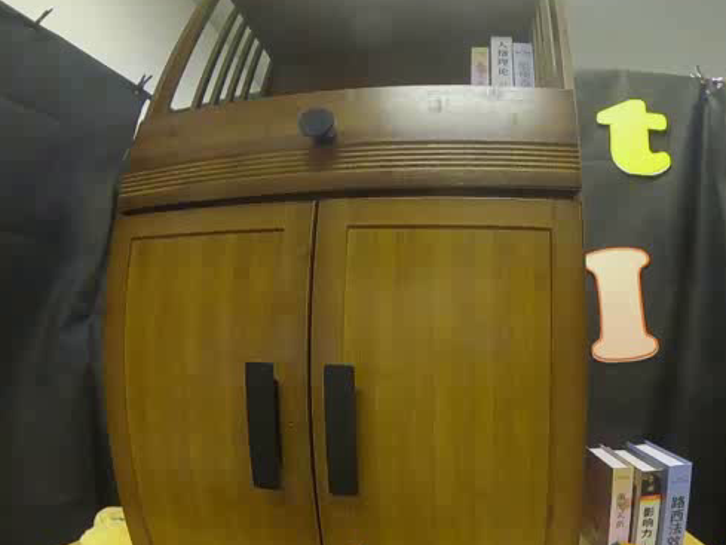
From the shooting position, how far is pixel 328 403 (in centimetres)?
44.0

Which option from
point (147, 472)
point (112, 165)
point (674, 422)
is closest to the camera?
point (147, 472)

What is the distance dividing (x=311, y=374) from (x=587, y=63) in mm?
1354

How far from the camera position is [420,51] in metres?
0.915

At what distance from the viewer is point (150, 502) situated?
1.616ft

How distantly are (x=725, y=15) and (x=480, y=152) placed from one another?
1566mm

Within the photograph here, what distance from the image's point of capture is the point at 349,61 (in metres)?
0.983

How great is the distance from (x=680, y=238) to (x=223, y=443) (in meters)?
1.147

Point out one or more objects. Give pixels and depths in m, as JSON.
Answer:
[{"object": "books", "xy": [643, 499], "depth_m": 0.468}]

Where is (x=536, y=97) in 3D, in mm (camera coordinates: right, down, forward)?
(187, -240, 497)

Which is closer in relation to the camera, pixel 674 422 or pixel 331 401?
pixel 331 401

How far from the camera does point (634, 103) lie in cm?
113.7

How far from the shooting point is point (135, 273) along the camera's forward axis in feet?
1.754

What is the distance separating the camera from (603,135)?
1145mm

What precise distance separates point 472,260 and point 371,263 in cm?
10.3

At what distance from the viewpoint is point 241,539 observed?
0.464 metres

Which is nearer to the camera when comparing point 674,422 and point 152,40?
point 674,422

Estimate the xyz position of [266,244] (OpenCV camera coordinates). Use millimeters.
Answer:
(-108, -37, 519)
